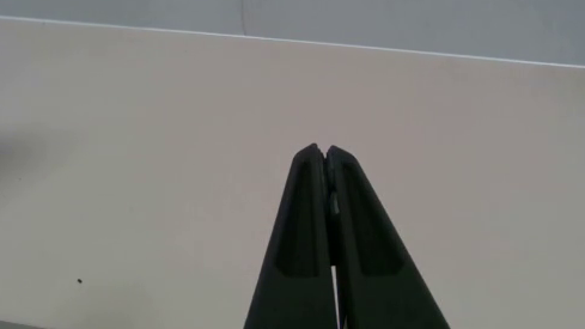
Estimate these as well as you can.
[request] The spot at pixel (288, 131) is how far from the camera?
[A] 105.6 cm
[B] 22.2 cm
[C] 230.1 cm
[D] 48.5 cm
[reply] [D]
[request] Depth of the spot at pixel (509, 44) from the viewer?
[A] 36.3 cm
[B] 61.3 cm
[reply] [B]
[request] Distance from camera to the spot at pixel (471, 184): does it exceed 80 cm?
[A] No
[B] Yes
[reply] [A]
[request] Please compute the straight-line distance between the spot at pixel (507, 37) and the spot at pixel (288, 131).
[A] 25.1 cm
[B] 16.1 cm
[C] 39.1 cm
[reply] [C]
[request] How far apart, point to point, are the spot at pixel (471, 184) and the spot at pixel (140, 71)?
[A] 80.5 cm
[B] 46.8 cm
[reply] [B]
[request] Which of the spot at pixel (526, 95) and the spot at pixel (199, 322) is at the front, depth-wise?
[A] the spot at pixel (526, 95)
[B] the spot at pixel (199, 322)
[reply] [B]
